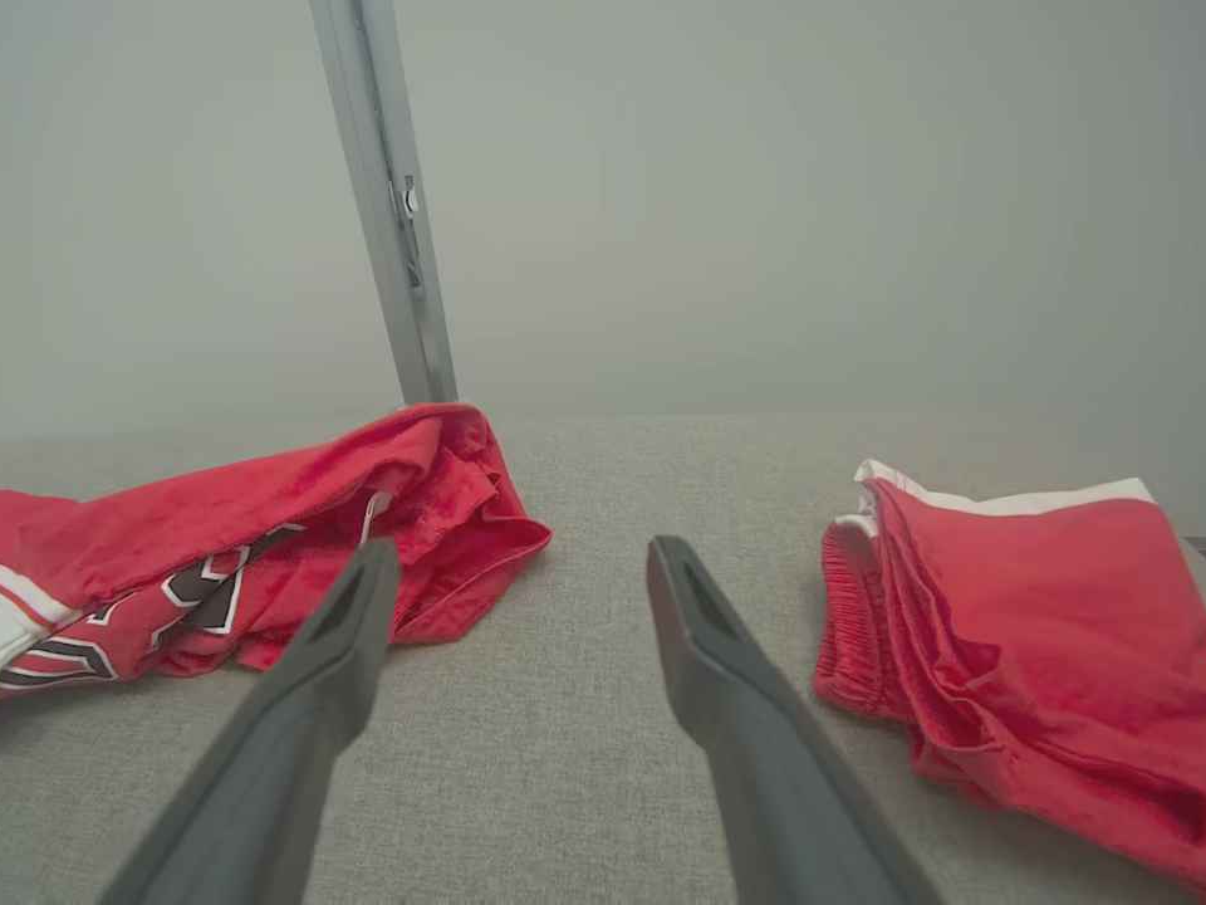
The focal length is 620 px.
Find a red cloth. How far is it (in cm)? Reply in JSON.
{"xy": [194, 563], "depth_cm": 26.2}
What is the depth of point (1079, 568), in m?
0.235
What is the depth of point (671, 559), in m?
0.097
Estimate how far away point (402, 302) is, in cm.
73.1
